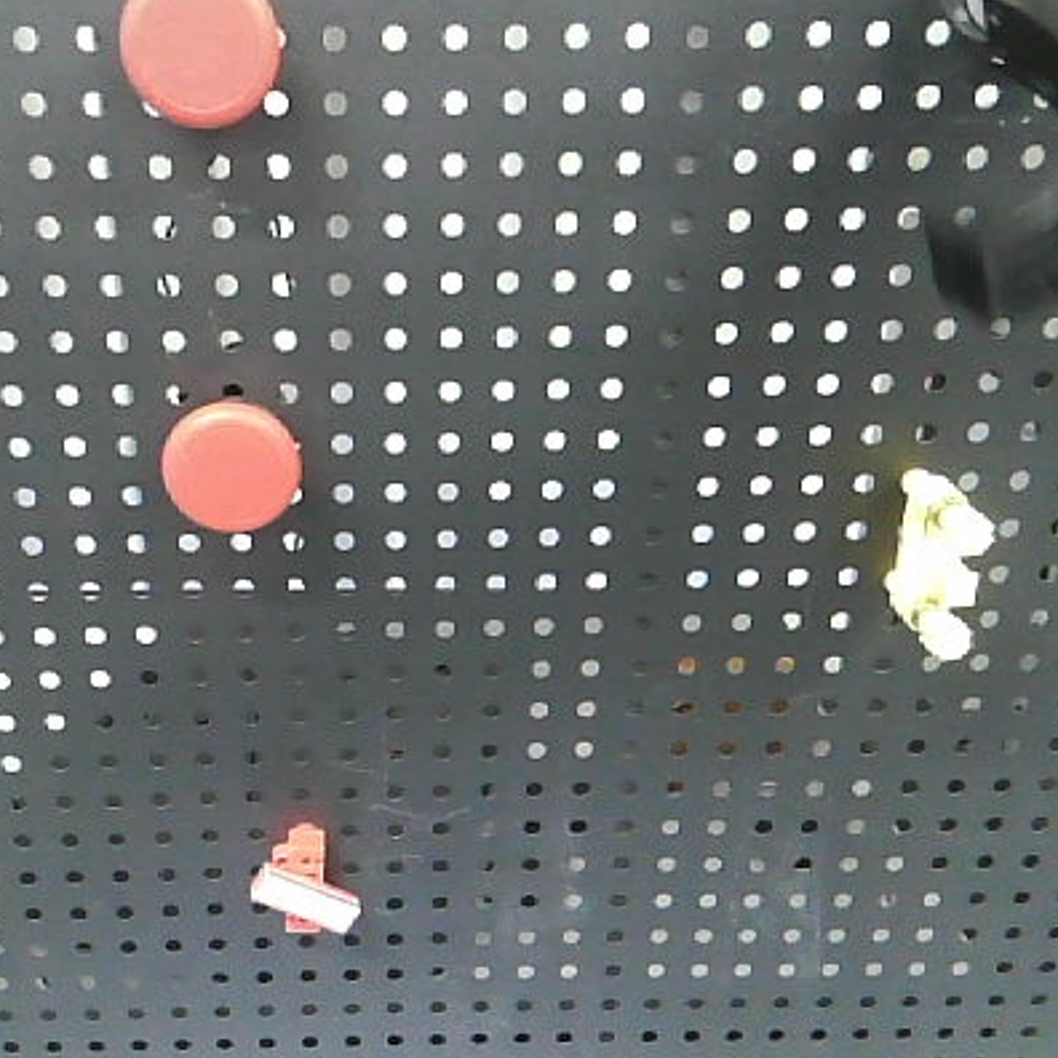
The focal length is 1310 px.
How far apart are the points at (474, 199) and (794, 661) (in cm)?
18.1
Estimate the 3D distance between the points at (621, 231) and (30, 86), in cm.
16.3
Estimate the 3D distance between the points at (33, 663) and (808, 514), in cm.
24.6
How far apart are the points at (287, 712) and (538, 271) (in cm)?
16.1
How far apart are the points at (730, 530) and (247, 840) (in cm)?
19.1
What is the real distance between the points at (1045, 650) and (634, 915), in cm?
16.4
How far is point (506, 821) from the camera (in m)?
0.452
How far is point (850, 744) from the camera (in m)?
0.441
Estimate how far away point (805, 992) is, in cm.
48.7
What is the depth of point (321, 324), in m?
0.373
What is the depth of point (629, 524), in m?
0.403
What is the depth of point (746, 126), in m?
0.357
